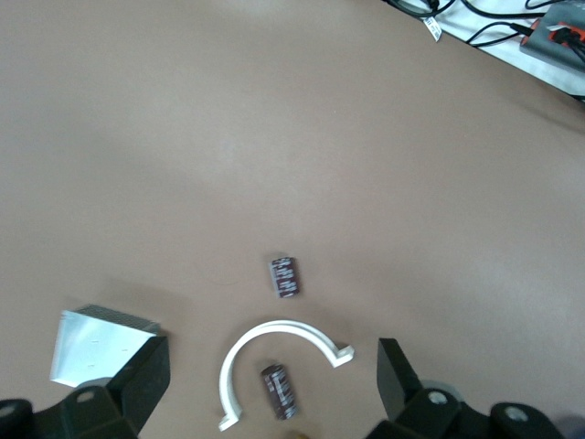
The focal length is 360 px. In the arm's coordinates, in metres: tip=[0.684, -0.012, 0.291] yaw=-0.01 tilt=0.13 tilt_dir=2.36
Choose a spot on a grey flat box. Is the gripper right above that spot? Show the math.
Grey flat box: pixel (92, 347)
Going straight down, the gripper lands at: (310, 271)
Gap right in the picture ≈ -0.284 m
Gap up in the picture ≈ -0.094 m
Picture right, in the arm's axes = (cos(yaw), sin(yaw)) = (cos(-0.01), sin(-0.01)) = (1.000, -0.010)
Picture up, in the arm's axes = (-sin(yaw), cos(yaw)) = (0.010, 1.000)
Move = gap right × picture right + gap up × picture up = -0.284 × (1.000, -0.010) + (-0.094) × (0.010, 1.000) = (-0.285, -0.091) m
Goal = tip + move = (0.684, -0.012) + (-0.285, -0.091) = (0.399, -0.103) m
Length of the move = √((-0.285)² + (-0.091)²) = 0.299 m
Lined up (within 0.02 m)? 0.299 ≥ 0.02, so no
